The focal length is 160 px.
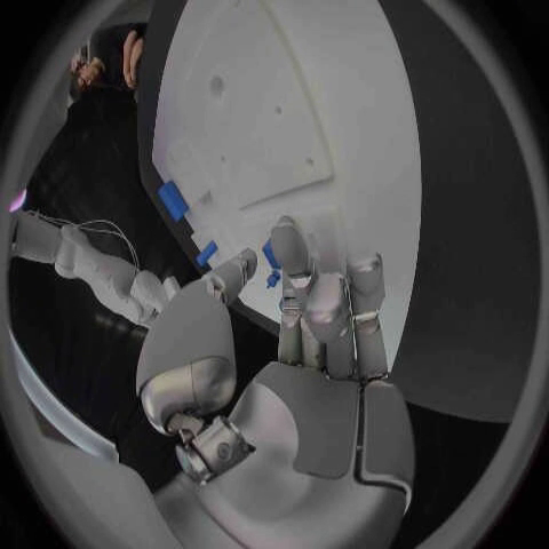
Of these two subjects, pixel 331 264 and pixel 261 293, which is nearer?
pixel 331 264

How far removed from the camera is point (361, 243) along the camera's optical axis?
10.3cm

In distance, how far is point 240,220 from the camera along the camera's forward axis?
0.18 metres

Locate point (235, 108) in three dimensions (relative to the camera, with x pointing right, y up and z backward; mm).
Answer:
(-29, 95, -84)

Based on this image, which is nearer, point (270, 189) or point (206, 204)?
point (270, 189)

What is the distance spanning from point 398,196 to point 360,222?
0.098 feet

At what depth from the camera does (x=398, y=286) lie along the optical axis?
0.334 feet

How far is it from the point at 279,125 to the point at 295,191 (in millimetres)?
42

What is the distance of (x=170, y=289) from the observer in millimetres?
363

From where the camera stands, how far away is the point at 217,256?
0.939 feet

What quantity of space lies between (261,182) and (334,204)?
0.190ft

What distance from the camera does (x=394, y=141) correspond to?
0.05 metres

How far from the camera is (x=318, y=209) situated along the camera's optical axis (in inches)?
4.07

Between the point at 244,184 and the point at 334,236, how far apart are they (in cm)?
8.5

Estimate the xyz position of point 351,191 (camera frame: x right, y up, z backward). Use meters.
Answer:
(0.047, 0.042, -0.086)

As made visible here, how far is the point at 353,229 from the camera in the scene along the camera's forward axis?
10.1 cm

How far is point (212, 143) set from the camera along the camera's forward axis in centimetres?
12.1

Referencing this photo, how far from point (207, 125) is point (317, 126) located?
0.341 feet

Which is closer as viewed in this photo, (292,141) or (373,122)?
(373,122)

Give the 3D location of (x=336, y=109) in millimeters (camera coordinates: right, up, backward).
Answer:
(32, 70, -61)

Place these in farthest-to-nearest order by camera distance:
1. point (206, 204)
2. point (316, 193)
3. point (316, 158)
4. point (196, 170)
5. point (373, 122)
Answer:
point (206, 204)
point (196, 170)
point (316, 193)
point (316, 158)
point (373, 122)

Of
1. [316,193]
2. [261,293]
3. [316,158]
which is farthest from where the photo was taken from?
[261,293]
